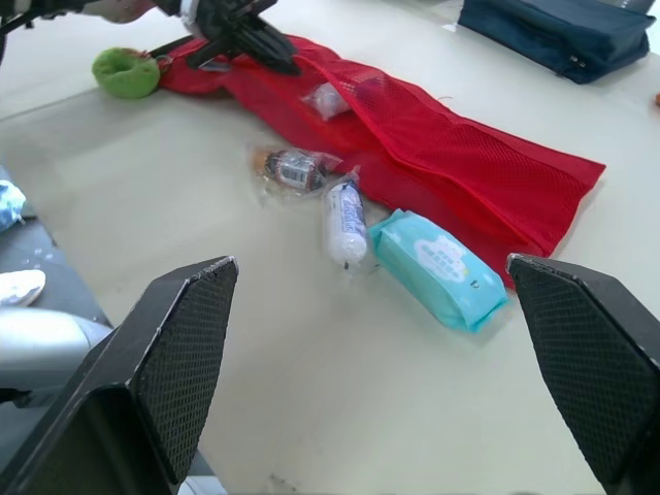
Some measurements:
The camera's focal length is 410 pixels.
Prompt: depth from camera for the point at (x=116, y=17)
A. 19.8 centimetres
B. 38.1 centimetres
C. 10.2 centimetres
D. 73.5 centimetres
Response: B

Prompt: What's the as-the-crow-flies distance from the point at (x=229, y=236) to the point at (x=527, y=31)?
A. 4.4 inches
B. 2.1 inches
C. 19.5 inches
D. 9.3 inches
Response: C

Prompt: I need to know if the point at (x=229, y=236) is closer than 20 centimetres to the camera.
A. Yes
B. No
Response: B

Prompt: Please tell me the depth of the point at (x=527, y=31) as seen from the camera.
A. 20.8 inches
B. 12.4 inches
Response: A

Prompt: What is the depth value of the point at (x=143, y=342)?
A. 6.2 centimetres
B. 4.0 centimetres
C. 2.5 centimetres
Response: A

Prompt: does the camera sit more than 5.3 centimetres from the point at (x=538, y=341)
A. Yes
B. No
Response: A

